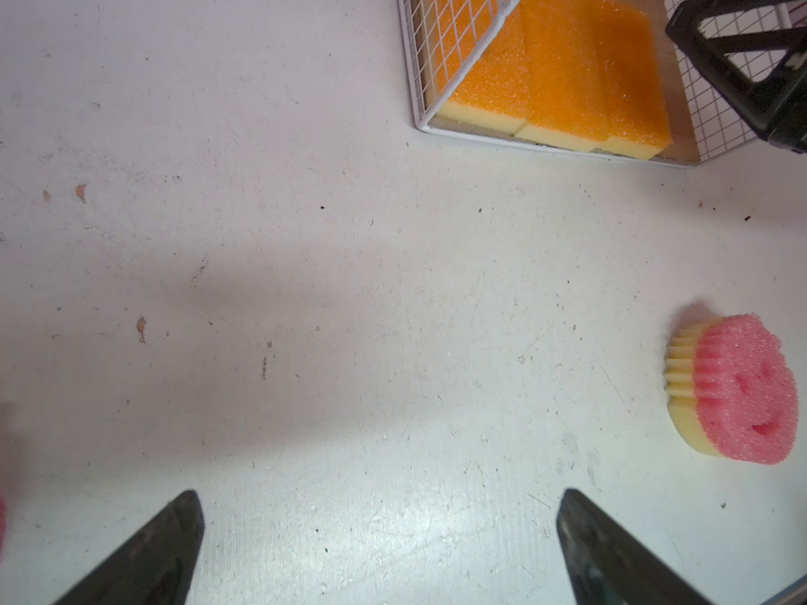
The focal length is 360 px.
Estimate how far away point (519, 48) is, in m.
0.237
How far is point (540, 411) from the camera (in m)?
0.240
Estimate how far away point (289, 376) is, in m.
0.185
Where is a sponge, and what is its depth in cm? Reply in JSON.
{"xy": [730, 376], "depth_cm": 26.2}
